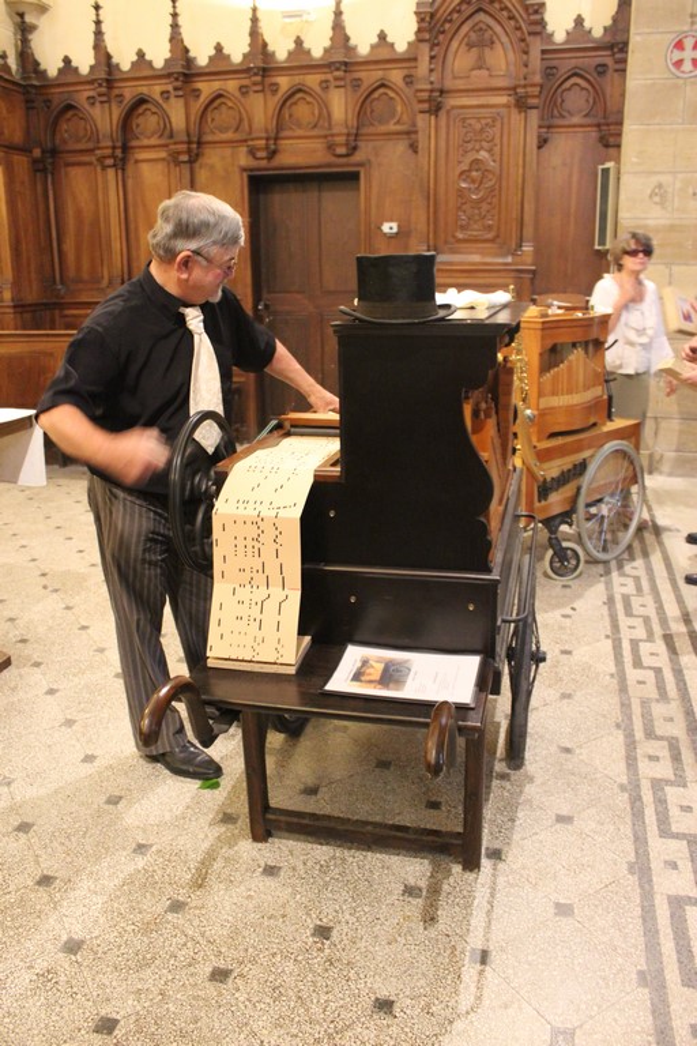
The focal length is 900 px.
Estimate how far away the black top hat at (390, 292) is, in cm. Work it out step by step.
Edges: (339, 312), (454, 307)
Actual span ~ 24.5 cm
Span in the image = sqrt((454 - 339)**2 + (312 - 307)**2) = 115 px
Depth = focal length * actual span / span in the image = 900 * 24.5 / 115 = 191.7 cm
